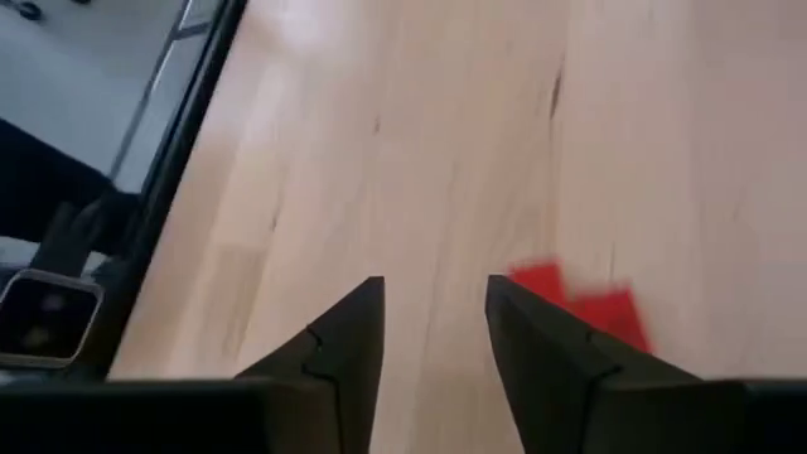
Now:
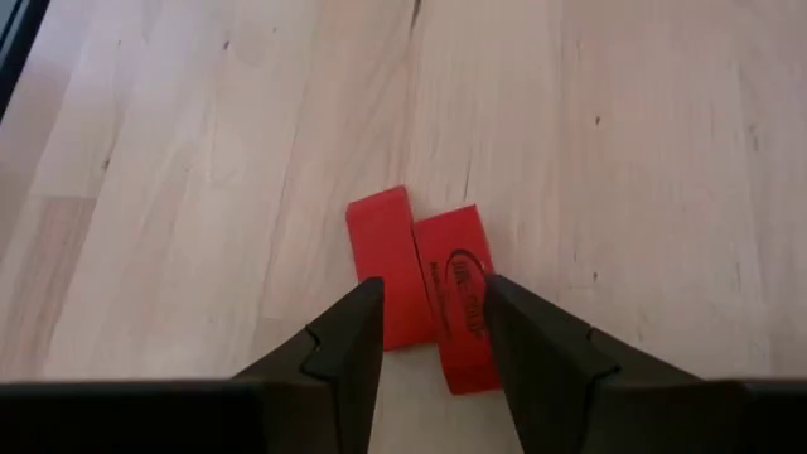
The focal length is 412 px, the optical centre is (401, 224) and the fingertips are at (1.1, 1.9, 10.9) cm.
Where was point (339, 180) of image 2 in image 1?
[492, 251]
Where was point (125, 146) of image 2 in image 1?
[290, 213]
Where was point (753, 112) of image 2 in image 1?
out of view
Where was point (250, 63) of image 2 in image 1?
[399, 146]
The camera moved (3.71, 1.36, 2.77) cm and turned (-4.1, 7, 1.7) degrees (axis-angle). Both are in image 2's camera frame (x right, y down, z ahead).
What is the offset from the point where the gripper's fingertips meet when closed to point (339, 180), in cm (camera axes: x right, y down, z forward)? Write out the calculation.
Same point in image 1: (492, 251)
Lens distortion: small
Without the rotation = (492, 251) rotated by (4.1, -7, -1.7) degrees = (441, 219)
Shift in x = 441 − 339 = 102 px
Pixels from centre = 441 − 401 = 40 px
Depth = (focal length × move right − pixels from centre × move ahead) / shift = (412 × 3.71 − 40 × 2.77) / 102 = (1528.52 − 110.8) / 102 = 1417.72 / 102 = 13.9 cm
Right of the camera = (x − centre x) × depth / focal length = (339 − 401) × 13.9 / 412 = -2.1 cm
Down from the camera = (y − centre y) × depth / focal length = (180 − 224) × 13.9 / 412 = -1.5 cm
Offset = (right, down, depth) − fingertips = (-2.1, -1.5, 13.9) − (1.1, 1.9, 10.9) = (-3.2, -3.4, 3.0) cm
Between the fingers? no
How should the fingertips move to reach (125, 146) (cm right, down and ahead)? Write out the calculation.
Same point in image 1: (290, 213)
Lens distortion: small
Without the rotation = (290, 213) rotated by (4.1, -7, -1.7) degrees = (233, 186)
Shift in x = 233 − 125 = 108 px
Pixels from centre = 233 − 401 = -168 px
Depth = (focal length × move right − pixels from centre × move ahead) / shift = (412 × 3.71 − (-168) × 2.77) / 108 = (1528.52 − (-465.36)) / 108 = 1993.88 / 108 = 18.5 cm
Right of the camera ≈ -12.6 cm
Down from the camera ≈ -3.5 cm
Offset = (right, down, depth) − fingertips = (-12.6, -3.5, 18.5) − (1.1, 1.9, 10.9) = (-13.7, -5.4, 7.6) cm
Between the fingers? no
